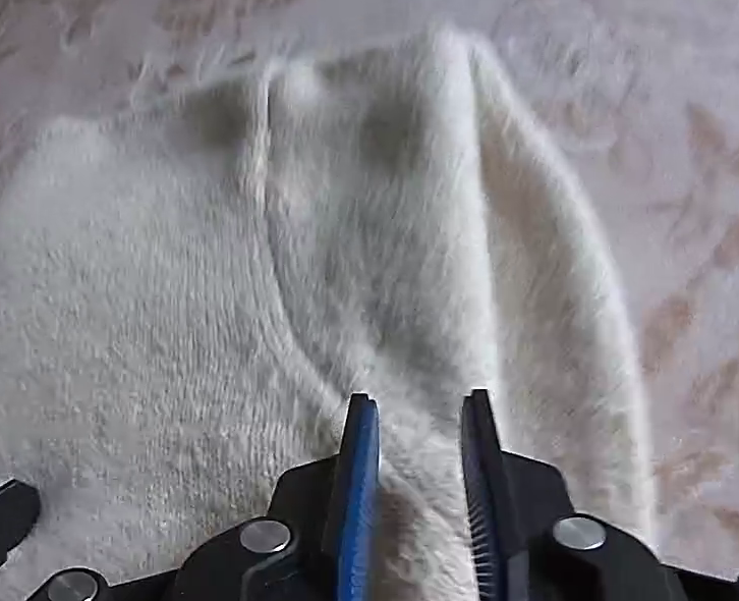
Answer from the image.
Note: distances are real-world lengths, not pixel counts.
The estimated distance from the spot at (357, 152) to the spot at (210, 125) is 6.3 centimetres.
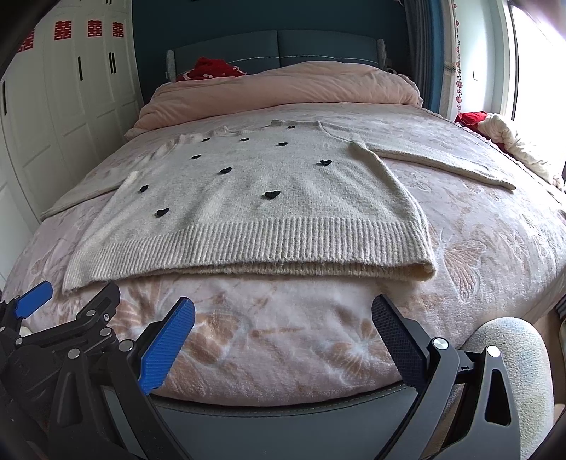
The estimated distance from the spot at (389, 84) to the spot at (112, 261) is 157.4 centimetres.
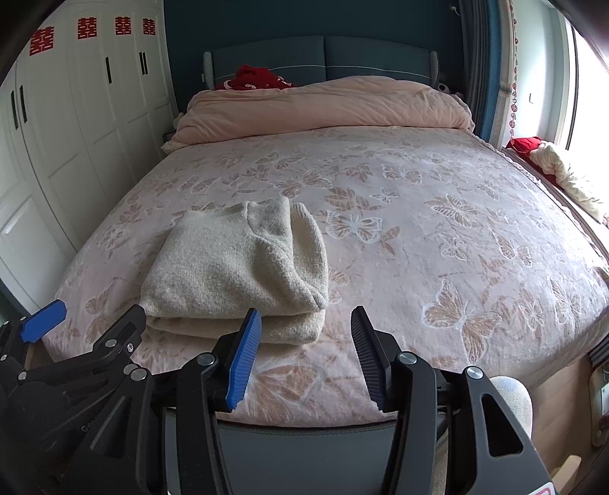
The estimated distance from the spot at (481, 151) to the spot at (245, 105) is 121.3 centimetres.
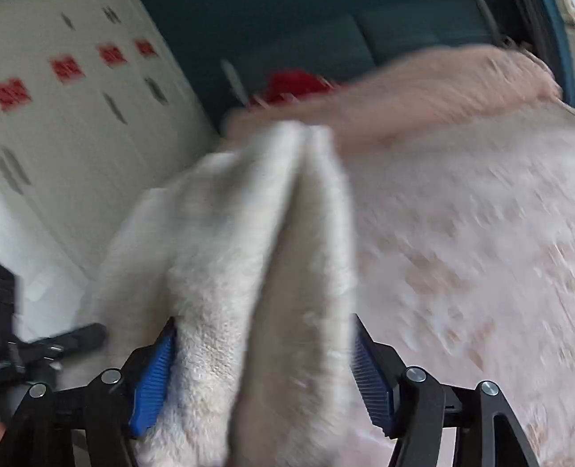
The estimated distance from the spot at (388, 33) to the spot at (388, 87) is 67.0 centimetres.
